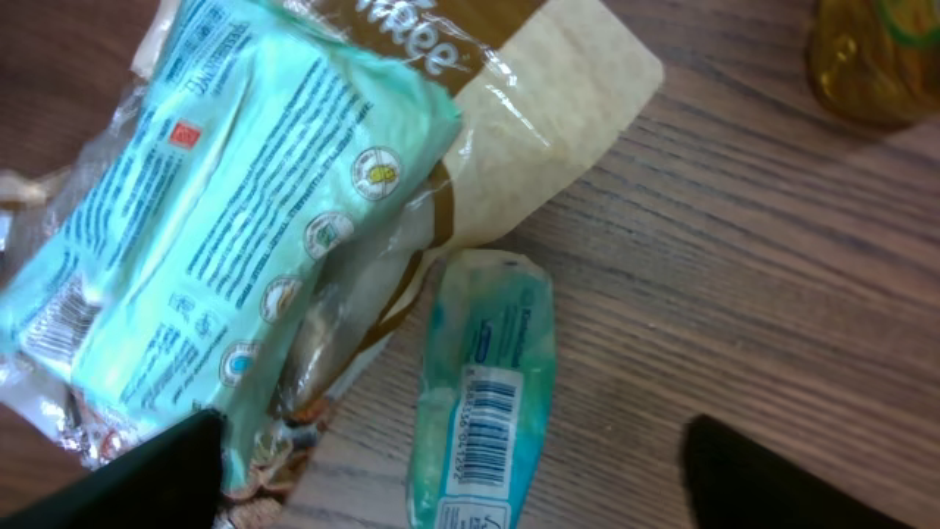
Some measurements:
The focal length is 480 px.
Which direction, left or right, aligns the end effector with the green pack at pixel (295, 134)?
[A] right [B] left
B

Euclidean distance, fingertips → the yellow bottle?
[A] 5.8 inches [B] 11.1 inches
A

What's the vertical misalignment between the gripper heading and the green pack at pixel (295, 134), seen in the wrist cam?
[A] down by 2.0 inches [B] up by 2.0 inches
B

Along the approach direction, how far must the gripper still advance to reach the green pack at pixel (295, 134)?
[A] 1.7 inches [B] 3.3 inches [C] 6.2 inches
A

